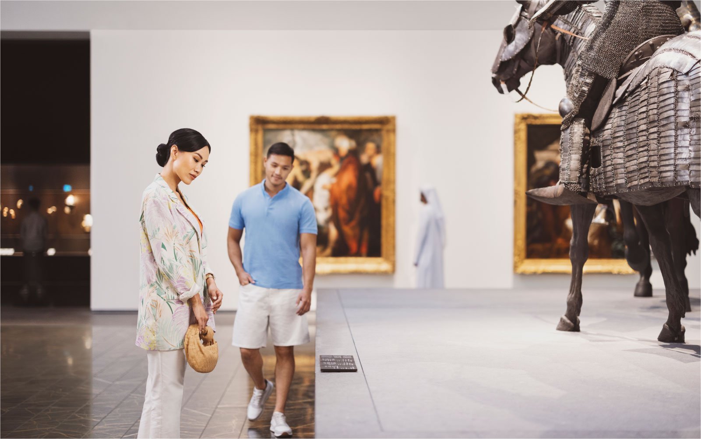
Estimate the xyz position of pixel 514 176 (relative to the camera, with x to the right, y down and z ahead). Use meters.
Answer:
(2.77, -0.72, 10.09)

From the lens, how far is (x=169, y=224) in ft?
9.16

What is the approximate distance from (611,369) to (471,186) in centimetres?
709

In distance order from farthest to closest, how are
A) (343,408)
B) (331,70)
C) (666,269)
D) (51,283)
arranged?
(51,283)
(331,70)
(666,269)
(343,408)

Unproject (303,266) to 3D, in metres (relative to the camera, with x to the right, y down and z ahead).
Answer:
(-0.35, 0.35, 4.41)

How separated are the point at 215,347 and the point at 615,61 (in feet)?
9.57

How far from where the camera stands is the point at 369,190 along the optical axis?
1011 cm

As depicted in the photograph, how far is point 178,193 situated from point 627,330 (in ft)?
11.1

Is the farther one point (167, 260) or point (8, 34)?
point (8, 34)

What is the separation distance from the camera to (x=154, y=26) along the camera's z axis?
32.4ft

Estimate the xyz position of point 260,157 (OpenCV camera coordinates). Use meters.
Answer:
(-1.51, -1.05, 10.04)

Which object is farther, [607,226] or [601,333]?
[607,226]

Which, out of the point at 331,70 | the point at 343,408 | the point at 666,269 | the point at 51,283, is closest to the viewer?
the point at 343,408

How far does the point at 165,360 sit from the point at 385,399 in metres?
1.07

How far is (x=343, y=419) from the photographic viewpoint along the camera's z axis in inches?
91.9

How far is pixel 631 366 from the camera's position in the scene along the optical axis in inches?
129

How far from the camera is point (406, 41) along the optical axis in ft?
33.2

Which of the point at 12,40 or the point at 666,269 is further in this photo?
the point at 12,40

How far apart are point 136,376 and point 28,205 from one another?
1050cm

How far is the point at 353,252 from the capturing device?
33.3ft

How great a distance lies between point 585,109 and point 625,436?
7.47ft

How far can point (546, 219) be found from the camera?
400 inches

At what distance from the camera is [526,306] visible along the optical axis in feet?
18.8
